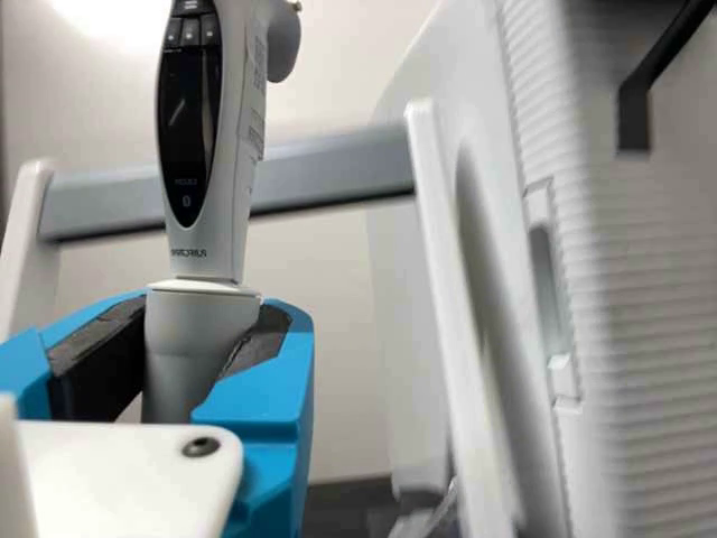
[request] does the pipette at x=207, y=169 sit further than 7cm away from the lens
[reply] Yes.
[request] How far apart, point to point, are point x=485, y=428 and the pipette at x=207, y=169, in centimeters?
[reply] It comes to 19.8cm.
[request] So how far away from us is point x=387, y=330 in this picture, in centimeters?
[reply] I'd say 56.5cm.
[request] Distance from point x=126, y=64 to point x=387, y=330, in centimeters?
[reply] 90.1cm or so.
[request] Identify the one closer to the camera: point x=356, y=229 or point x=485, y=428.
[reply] point x=485, y=428
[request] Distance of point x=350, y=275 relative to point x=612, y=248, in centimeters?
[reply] They're about 77.8cm apart.
